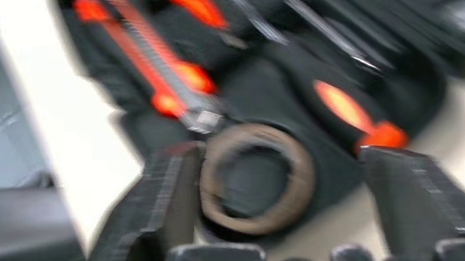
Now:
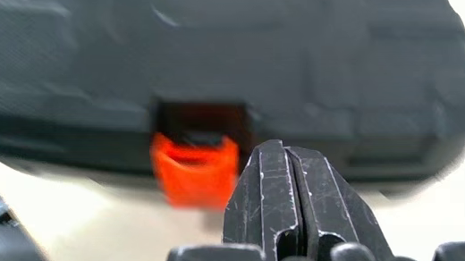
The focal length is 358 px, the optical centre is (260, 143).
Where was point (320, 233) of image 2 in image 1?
on the gripper
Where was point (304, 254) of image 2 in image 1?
on the gripper
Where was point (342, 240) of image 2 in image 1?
on the gripper
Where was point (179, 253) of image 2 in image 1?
on the gripper
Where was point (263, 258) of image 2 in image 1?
on the gripper
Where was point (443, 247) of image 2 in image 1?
on the gripper
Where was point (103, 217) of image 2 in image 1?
hidden
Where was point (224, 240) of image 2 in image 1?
on the gripper
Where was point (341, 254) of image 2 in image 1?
on the gripper
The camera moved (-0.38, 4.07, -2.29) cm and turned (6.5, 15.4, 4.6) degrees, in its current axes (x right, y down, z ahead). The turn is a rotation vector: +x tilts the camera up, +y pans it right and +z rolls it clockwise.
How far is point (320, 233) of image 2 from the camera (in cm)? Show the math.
Match in image 1: it moves with the camera, so can't triangulate
Depth by eye ≈ 6.2 cm
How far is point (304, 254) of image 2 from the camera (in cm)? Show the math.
Match in image 1: it moves with the camera, so can't triangulate
Depth by eye ≈ 6.7 cm
